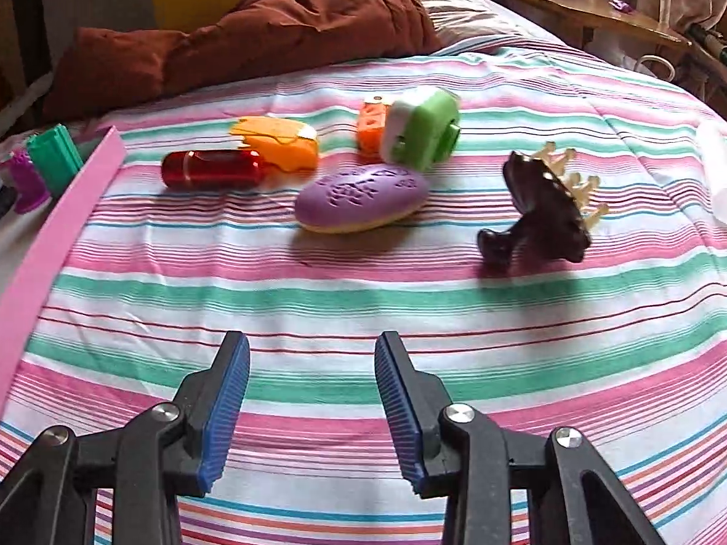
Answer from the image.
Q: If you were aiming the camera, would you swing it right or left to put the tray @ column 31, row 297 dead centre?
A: left
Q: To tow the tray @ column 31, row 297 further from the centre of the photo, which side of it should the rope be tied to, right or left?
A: left
